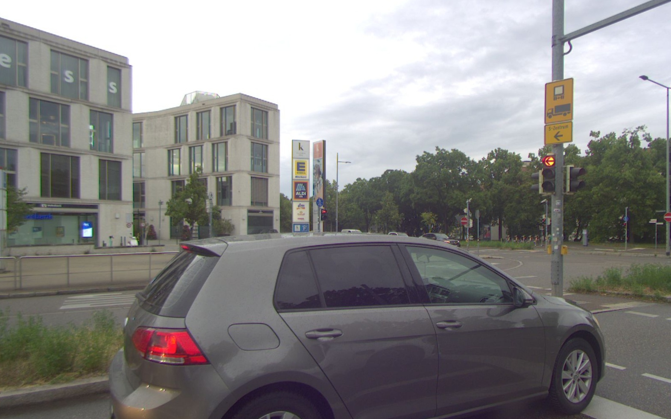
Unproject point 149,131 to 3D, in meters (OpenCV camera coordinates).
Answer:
(-24.70, -9.95, 57.40)

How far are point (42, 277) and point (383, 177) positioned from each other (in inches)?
2416

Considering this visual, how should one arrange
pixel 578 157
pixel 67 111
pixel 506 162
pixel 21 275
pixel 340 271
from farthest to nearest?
pixel 506 162, pixel 578 157, pixel 67 111, pixel 21 275, pixel 340 271

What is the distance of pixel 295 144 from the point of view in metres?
39.7

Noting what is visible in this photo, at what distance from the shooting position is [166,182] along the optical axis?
55671 millimetres

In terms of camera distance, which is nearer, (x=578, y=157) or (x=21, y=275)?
(x=21, y=275)

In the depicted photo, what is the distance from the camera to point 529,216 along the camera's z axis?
55.6 m

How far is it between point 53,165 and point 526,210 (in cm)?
5334

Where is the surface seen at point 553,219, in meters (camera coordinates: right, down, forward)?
(27.47, 1.24, 51.74)

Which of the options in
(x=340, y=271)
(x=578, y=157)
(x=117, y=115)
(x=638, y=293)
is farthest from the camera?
(x=578, y=157)

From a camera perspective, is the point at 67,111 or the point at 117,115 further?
the point at 117,115

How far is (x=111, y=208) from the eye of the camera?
37768mm

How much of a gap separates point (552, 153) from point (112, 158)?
51.4 meters

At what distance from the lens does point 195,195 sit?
2206 cm

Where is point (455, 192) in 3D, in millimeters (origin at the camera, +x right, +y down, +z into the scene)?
(16644, -2231, 57517)

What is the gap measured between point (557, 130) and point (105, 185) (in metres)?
38.2

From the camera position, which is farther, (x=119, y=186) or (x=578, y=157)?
(x=578, y=157)

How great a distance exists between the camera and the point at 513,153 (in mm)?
60186

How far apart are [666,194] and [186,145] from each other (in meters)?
59.7

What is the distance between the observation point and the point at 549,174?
175 feet

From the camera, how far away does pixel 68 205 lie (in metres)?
35.1

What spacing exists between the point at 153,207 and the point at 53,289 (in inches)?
1899

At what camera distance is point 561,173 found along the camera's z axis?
52657 mm
